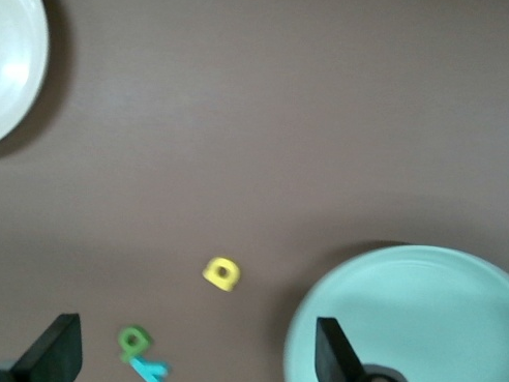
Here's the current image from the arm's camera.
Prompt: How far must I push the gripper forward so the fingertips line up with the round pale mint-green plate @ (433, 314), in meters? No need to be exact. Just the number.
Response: 0.15

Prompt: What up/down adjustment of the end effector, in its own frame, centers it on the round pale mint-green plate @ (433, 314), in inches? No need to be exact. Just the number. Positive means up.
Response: -3

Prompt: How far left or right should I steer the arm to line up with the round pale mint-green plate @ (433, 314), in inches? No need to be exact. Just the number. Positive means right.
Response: 7

